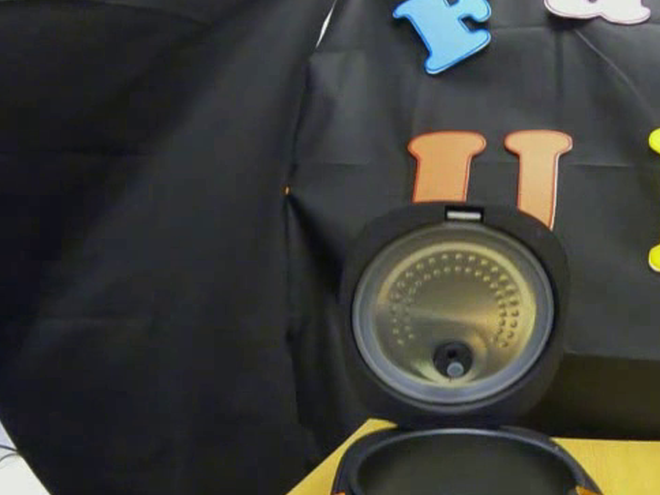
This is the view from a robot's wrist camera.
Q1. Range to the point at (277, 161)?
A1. About 906 millimetres

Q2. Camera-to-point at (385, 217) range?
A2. About 361 millimetres

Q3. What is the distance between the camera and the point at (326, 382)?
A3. About 851 millimetres

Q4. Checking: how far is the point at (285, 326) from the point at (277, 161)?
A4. About 386 millimetres

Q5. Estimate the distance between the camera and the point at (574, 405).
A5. About 584 millimetres

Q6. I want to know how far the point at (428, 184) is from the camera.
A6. About 781 millimetres

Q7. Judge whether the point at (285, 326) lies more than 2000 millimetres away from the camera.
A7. Nope

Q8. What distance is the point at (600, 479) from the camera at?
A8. About 415 millimetres

